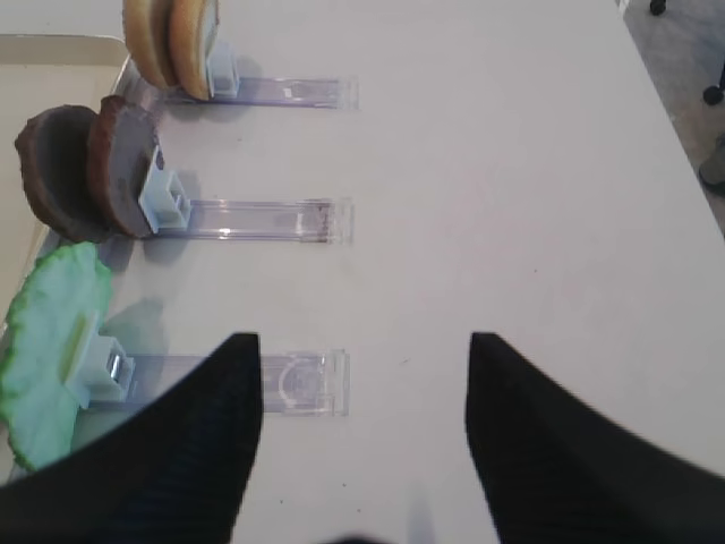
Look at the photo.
1. Find the distance between the point at (398,516) and the camera. Measure in mm. A rough figure will do. Don't use digits.
two hundred seventy-one millimetres
2. For this image, is the point at (706,76) less than 4000 millimetres away from the camera? Answer yes or no.
yes
3. Between the point at (317,69) and the point at (444,428), what's closest to the camera?
the point at (444,428)
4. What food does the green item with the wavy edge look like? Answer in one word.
Lettuce
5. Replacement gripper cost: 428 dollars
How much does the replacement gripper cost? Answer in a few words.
428 dollars
6. What's the depth to the meat patties at pixel (92,170), in mm? A rough figure will do. Don't use digits.
two hundred eighty-eight millimetres
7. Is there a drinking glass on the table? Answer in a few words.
No, there isn't.
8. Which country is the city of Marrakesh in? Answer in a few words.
Morocco
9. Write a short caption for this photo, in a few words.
Toy burger ingredients on a white table
